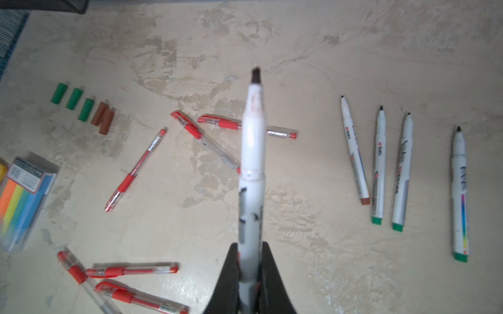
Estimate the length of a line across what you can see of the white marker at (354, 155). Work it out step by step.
Real size ≈ 13.2 cm
Edge pixels: (341, 97), (366, 204)
Apparent size = √((366 - 341)² + (204 - 97)²) = 110 px
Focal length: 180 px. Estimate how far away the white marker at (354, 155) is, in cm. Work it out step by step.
Depth = focal length × real size / apparent size = 180 × 13.2 / 110 = 21.6 cm
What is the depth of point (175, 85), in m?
0.311
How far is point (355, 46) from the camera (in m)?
0.255
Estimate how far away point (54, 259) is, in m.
0.296
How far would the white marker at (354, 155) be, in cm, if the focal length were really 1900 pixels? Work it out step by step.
Depth = focal length × real size / apparent size = 1900 × 13.2 / 110 = 228.0 cm
